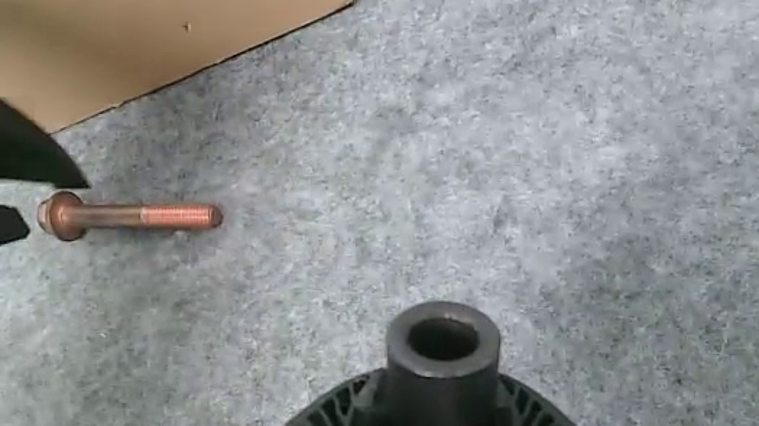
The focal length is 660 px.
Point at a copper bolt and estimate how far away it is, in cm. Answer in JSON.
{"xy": [65, 217], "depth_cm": 26.2}
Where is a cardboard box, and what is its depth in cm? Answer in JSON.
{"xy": [110, 18], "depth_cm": 25.1}
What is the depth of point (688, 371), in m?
0.204
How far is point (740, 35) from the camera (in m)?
0.238
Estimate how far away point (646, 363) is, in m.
0.207
